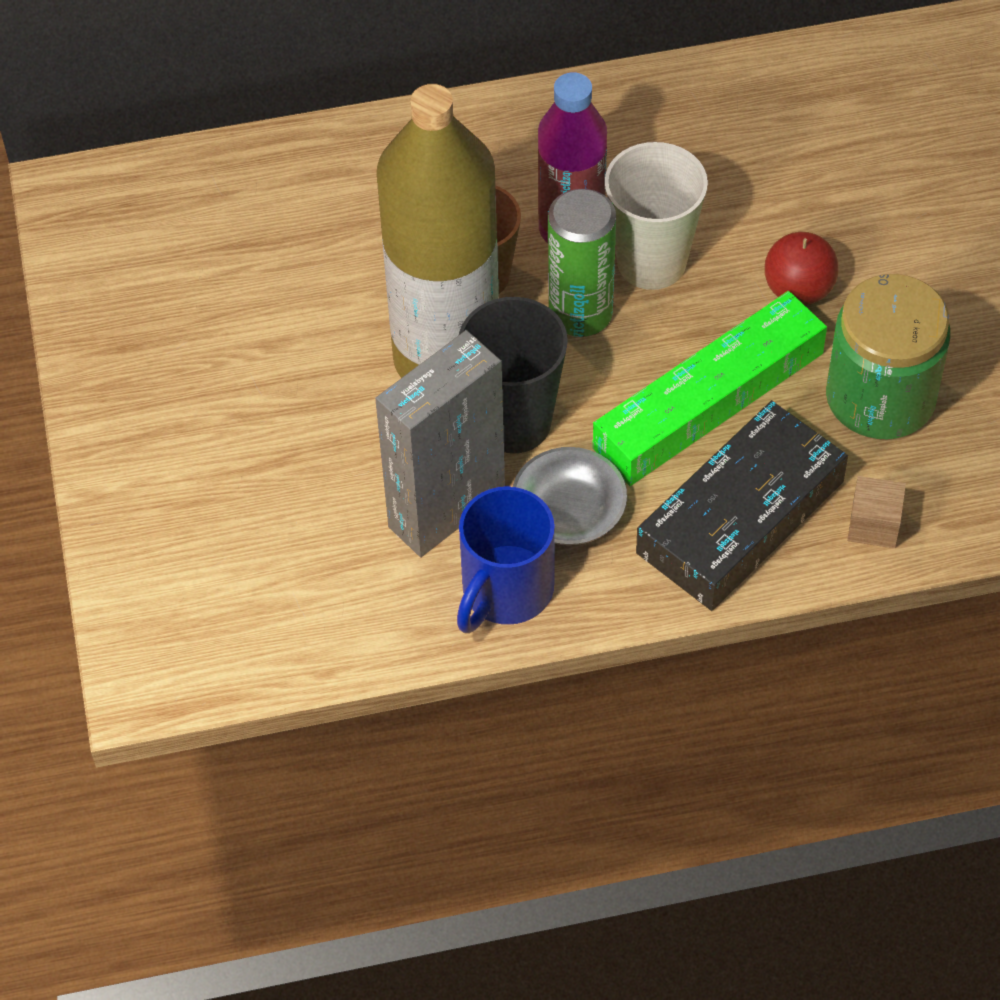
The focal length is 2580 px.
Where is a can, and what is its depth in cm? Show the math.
Position in the image: (581, 261)
Edges: (548, 263), (614, 263)
Size in pixels = 614 − 548 = 66 px
Actual size ≈ 5.2 cm
Distance = focal length × actual size / size in pixels = 2580 × 5.2 / 66 = 203.3 cm
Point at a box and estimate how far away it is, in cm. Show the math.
Position in the image: (709, 387)
Edges: (606, 458), (814, 315)
Size in pixels = √((814 − 606)² + (458 − 315)²) = 252 px
Actual size ≈ 20.9 cm
Distance = focal length × actual size / size in pixels = 2580 × 20.9 / 252 = 214.0 cm
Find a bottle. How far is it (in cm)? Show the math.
Position in the image: (570, 145)
Edges: (538, 157), (606, 157)
Size in pixels = 606 − 538 = 68 px
Actual size ≈ 5.5 cm
Distance = focal length × actual size / size in pixels = 2580 × 5.5 / 68 = 208.7 cm
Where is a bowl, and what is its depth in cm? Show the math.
Position in the image: (576, 492)
Edges: (546, 451), (605, 533)
Size in pixels = √((605 − 546)² + (533 − 451)²) = 101 px
Actual size ≈ 8.3 cm
Distance = focal length × actual size / size in pixels = 2580 × 8.3 / 101 = 212.0 cm
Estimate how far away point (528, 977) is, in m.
1.543
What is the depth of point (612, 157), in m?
2.217
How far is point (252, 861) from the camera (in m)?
2.834
